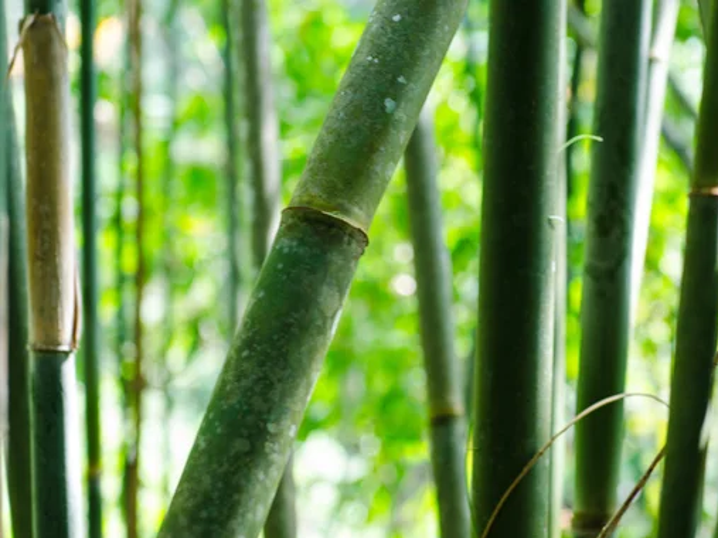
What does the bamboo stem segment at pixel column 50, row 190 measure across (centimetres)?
3.2 cm
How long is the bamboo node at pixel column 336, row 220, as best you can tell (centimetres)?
5.4 cm
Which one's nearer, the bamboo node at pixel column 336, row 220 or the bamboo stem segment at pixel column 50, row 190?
the bamboo node
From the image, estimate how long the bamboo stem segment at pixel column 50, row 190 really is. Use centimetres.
25.5 cm
